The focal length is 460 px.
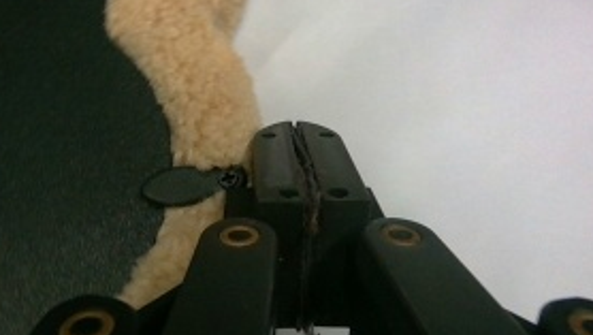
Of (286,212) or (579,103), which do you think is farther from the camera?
(579,103)

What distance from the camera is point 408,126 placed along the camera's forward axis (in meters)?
0.13

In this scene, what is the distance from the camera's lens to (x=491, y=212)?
0.12 metres

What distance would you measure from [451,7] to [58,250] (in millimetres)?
134

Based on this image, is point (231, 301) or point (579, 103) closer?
point (231, 301)

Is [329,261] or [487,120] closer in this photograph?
[329,261]

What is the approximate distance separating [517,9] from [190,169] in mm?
116

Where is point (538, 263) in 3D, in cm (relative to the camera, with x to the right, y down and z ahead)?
(5.8, 2.3, 11.8)

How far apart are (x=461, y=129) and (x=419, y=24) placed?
38 millimetres

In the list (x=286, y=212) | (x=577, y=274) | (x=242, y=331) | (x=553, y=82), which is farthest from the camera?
(x=553, y=82)

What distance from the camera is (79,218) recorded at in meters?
0.09

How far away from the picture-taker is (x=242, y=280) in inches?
2.46

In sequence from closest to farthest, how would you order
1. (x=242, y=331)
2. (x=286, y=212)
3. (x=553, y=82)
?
(x=242, y=331)
(x=286, y=212)
(x=553, y=82)

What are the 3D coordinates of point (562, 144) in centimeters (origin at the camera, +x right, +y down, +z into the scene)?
(7.1, -0.6, 13.1)

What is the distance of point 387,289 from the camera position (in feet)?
0.22

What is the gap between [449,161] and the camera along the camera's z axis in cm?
12.9

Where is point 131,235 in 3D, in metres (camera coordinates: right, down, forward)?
(-0.034, 0.014, 0.093)

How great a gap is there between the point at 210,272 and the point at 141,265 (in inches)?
1.29

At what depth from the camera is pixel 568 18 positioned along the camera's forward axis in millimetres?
148

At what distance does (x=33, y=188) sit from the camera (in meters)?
0.10

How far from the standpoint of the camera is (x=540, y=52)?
143 mm

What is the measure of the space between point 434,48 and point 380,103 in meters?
0.03
